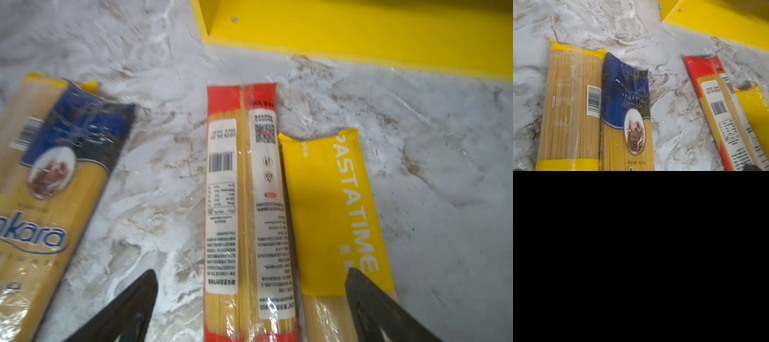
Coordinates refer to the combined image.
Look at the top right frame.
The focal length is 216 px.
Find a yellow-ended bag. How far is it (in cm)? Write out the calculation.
Location: (568, 129)
Endpoints: (539, 140), (600, 141)
Apparent size = √((600 - 539)² + (141 - 140)²) = 61 px
Physical size ≈ 6.9 cm
Depth = focal length · physical size / apparent size = 216 · 6.9 / 61 = 24.4 cm
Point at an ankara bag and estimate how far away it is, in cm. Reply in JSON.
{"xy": [628, 155], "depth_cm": 26.6}
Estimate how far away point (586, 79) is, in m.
0.29
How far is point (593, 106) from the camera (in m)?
0.28
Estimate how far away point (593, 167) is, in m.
0.25
